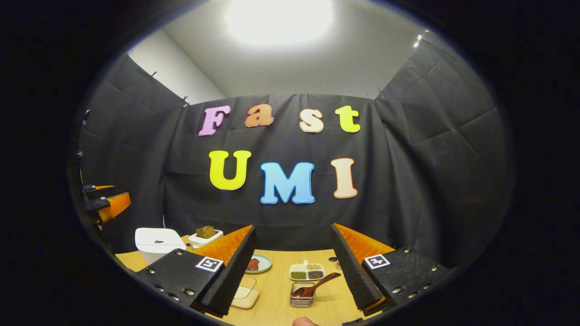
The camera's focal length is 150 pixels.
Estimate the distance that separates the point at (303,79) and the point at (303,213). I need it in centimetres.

235

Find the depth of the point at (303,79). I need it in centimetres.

208

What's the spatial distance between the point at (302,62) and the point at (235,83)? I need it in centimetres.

134

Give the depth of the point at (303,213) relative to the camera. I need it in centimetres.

88

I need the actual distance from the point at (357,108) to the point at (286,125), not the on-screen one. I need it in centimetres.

65

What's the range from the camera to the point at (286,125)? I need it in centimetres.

104

